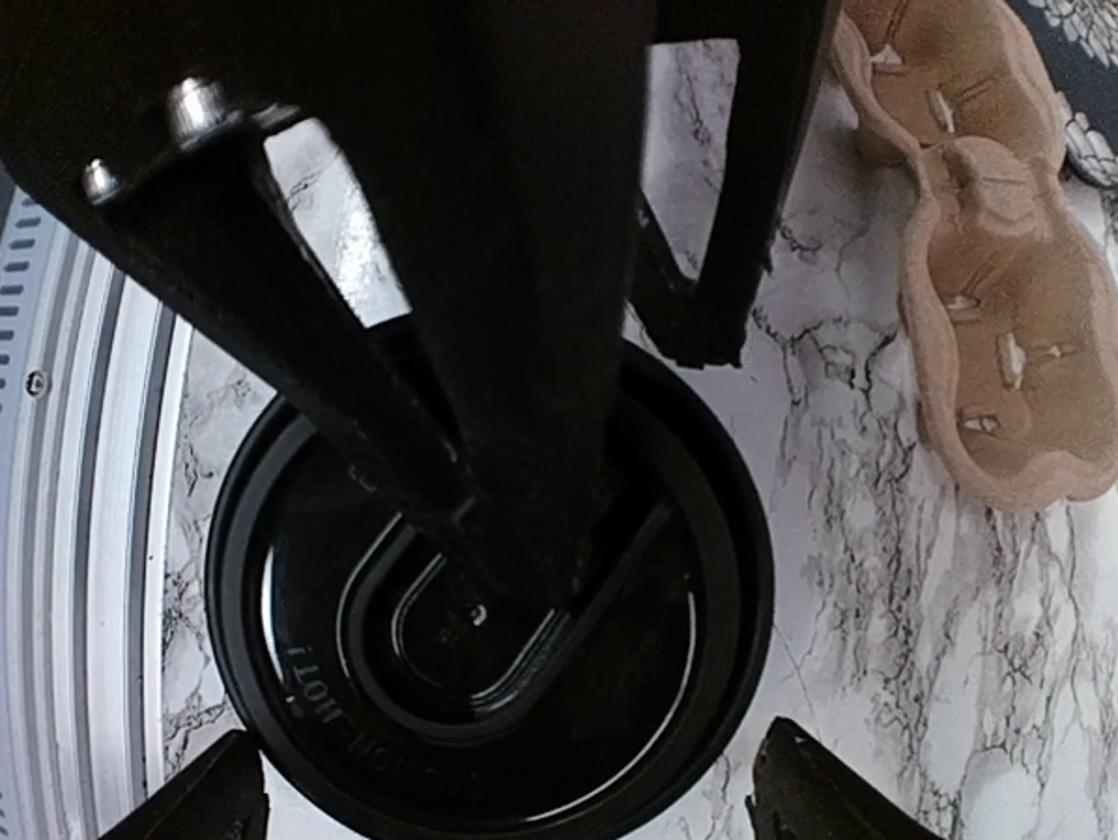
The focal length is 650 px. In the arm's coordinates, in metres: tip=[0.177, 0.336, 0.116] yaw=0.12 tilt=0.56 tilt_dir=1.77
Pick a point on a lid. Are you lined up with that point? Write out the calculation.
Lid: at (483, 638)
Spot straight below the gripper: (511, 771)
Offset right in the image ≈ -0.004 m
Offset up in the image ≈ 0.024 m
Image right, in the arm's axes = (cos(yaw), sin(yaw)) = (cos(0.12), sin(0.12)) = (0.993, 0.120)
Image up, in the arm's axes = (-sin(yaw), cos(yaw)) = (-0.120, 0.993)
Move = offset right × image right + offset up × image up = -0.004 × (0.993, 0.120) + 0.024 × (-0.120, 0.993) = (-0.007, 0.023) m
Target = tip + move = (0.177, 0.336) + (-0.007, 0.023) = (0.170, 0.359) m
Length of the move = √((-0.007)² + 0.023²) = 0.024 m
Lined up (within 0.02 m)? 0.024 ≥ 0.02, so no
